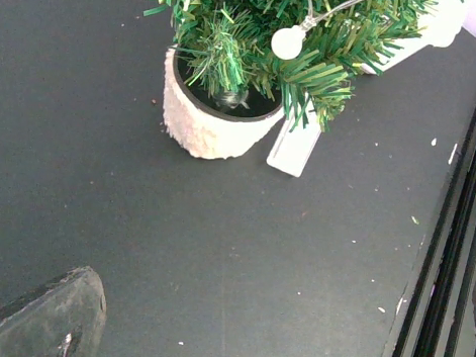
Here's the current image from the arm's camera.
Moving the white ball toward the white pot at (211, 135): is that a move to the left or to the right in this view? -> left
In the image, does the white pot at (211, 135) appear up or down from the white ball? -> down
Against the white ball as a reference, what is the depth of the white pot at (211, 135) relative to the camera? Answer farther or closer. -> farther
